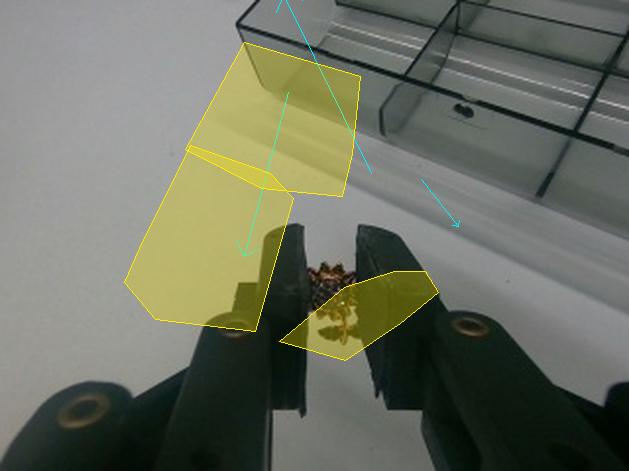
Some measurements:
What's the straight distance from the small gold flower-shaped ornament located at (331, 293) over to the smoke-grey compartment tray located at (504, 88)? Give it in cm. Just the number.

13.3

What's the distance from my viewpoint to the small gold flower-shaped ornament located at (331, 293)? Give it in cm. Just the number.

9.1

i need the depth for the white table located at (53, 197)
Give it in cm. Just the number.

19.8

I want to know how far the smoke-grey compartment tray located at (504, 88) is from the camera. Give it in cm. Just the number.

17.6

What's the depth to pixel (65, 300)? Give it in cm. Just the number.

17.1

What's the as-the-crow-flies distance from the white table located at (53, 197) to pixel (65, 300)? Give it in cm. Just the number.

5.7

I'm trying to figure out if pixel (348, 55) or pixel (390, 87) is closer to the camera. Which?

pixel (390, 87)

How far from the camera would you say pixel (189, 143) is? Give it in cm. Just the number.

19.7

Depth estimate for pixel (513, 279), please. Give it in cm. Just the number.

14.4

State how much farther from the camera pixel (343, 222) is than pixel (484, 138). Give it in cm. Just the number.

2.9

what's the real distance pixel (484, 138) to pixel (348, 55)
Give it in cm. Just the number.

9.1

